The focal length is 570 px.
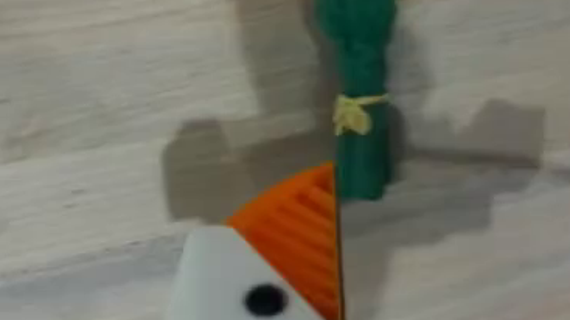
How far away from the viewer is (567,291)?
316mm

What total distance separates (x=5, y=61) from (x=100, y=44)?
0.035 m

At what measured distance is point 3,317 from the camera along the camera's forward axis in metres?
0.259

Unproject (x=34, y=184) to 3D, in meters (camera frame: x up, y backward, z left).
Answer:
(-0.010, -0.243, 0.102)

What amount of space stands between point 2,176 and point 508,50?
0.230m

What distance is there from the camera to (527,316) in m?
0.316

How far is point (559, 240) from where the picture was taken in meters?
0.304

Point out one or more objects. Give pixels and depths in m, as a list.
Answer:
- vegetable (359, 73): 0.232 m

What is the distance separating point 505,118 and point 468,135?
0.021m

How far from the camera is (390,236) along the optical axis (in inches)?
11.13

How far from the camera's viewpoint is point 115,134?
243mm

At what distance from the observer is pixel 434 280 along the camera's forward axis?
29.6 cm

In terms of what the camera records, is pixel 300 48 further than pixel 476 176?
No

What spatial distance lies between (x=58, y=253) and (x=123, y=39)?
0.097 metres

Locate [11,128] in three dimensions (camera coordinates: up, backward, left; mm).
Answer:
(12, -234, 107)

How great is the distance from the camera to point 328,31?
232mm

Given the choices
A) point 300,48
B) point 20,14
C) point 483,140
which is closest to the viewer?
point 20,14

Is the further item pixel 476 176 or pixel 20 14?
pixel 476 176
